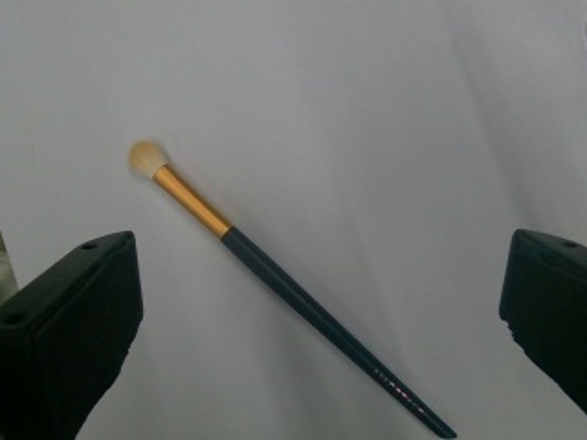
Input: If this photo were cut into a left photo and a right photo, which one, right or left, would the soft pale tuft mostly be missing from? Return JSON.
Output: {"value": "right"}
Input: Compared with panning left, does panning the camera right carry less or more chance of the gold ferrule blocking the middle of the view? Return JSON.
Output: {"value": "less"}
